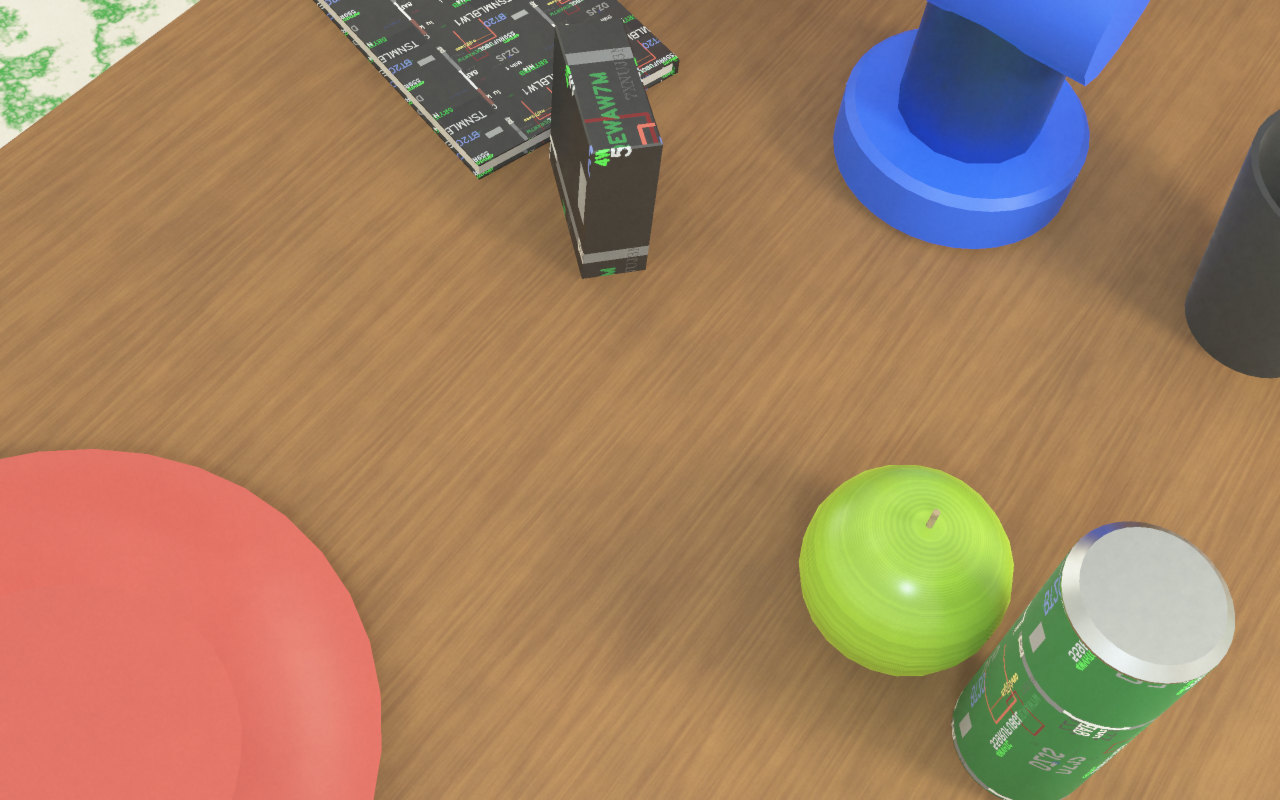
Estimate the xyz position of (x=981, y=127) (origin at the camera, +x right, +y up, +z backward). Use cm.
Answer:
(15.0, 11.9, -62.9)

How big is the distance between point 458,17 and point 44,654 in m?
0.358

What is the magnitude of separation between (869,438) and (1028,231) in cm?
13.7

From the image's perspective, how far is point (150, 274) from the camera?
0.624 meters

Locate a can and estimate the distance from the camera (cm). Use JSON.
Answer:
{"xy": [1092, 661], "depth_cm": 42.6}

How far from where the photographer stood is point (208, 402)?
592 mm

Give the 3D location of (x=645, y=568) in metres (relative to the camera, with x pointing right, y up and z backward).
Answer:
(0.002, -0.067, -0.569)

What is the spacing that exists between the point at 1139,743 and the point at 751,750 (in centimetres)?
14.9

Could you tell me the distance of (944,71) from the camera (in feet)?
2.027

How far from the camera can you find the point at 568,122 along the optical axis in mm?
610

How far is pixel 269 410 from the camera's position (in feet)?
1.945

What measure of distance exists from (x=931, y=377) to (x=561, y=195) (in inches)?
7.33

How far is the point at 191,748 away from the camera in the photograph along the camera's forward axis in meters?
0.513

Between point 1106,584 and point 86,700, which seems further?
point 86,700

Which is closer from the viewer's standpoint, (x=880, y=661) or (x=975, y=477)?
(x=880, y=661)

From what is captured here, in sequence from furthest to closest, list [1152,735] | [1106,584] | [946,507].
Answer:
[1152,735]
[946,507]
[1106,584]

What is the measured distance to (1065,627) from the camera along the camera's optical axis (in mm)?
432

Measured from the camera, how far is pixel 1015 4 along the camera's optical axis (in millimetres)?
557
